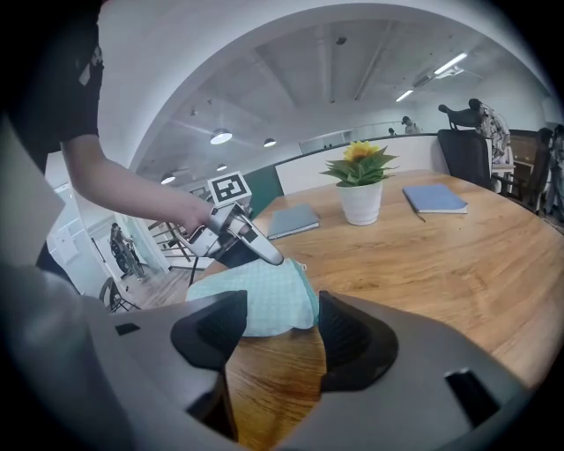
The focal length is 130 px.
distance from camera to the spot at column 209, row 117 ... 261 cm.
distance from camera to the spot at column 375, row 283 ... 15 cm.
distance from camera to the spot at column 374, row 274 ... 17 cm.
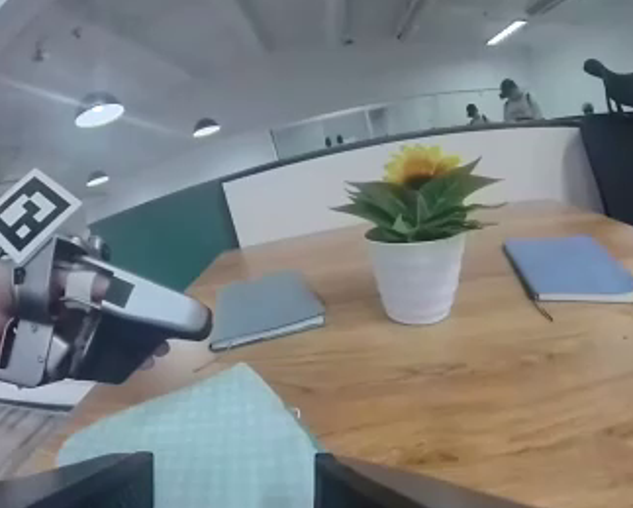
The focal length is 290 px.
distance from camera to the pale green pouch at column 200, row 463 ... 14 cm.
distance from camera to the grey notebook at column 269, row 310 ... 40 cm.
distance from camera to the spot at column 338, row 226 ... 87 cm.
